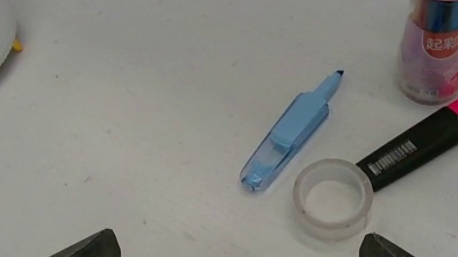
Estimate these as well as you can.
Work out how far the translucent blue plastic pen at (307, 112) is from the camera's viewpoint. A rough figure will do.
Approximately 33 cm
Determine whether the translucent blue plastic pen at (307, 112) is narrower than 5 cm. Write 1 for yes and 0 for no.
1
